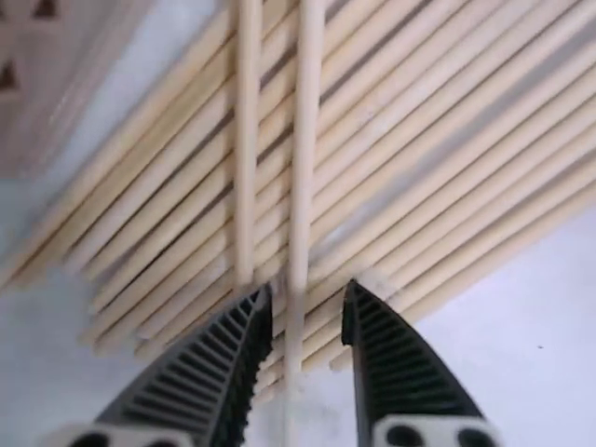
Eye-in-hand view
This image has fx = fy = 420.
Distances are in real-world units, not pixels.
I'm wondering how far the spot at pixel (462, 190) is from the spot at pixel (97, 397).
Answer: 0.147 m
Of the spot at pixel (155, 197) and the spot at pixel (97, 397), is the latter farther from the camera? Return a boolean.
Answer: True
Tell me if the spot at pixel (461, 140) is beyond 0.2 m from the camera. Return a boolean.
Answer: False
